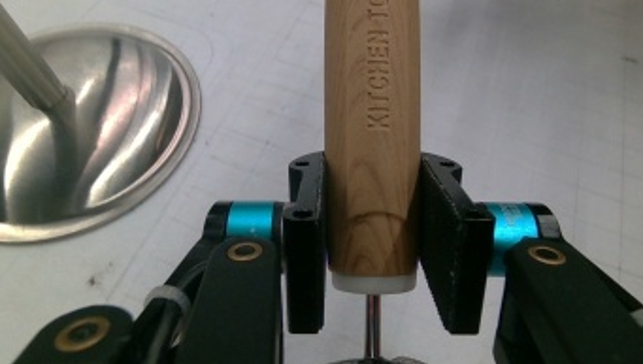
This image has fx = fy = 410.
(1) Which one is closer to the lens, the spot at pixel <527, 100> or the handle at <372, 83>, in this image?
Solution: The handle at <372, 83>.
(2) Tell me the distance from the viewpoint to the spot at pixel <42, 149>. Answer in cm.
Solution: Approximately 21.5 cm.
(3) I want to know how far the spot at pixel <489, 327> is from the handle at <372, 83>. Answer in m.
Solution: Approximately 0.150 m.
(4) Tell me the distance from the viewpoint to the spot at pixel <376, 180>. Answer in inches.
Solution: Approximately 3.2 in.
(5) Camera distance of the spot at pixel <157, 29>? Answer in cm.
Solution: Approximately 26.9 cm.
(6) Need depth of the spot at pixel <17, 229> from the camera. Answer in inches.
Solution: Approximately 7.9 in.
